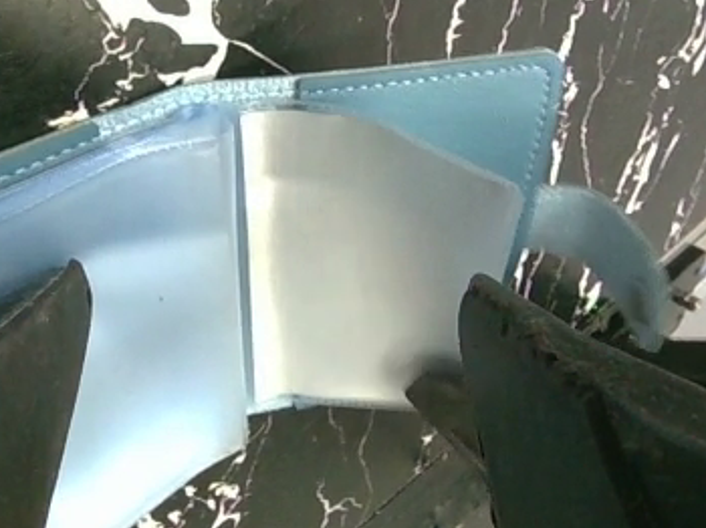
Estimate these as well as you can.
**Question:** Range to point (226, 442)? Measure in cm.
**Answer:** 20.0

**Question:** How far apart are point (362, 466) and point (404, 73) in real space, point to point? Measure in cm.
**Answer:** 18.3

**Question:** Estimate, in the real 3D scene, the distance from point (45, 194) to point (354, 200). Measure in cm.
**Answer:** 6.8

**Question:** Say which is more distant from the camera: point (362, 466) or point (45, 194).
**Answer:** point (362, 466)

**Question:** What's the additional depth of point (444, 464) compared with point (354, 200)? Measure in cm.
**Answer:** 20.0

